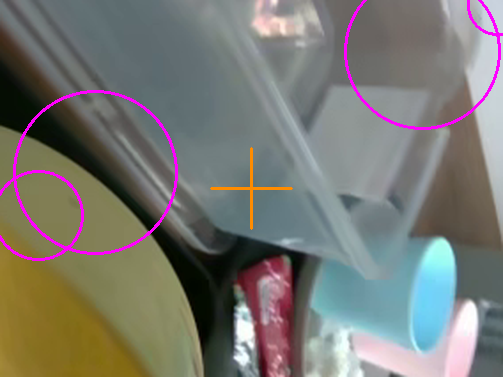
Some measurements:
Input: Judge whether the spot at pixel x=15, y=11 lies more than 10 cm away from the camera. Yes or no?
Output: Yes.
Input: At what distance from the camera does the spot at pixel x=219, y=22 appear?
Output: 17.6 cm or so.
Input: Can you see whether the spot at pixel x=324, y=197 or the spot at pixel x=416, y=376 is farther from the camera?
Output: I'd go with the spot at pixel x=416, y=376.
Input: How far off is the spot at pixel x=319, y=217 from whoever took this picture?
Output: Its depth is about 24.2 cm.
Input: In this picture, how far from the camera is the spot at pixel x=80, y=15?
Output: Estimated at 22.0 cm.
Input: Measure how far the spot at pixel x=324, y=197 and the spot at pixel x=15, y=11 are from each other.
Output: Best guess: 13.8 cm.
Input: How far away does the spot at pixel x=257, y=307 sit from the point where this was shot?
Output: That's 36.9 cm.
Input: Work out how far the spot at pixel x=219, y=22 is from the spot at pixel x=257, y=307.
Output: Best guess: 23.1 cm.
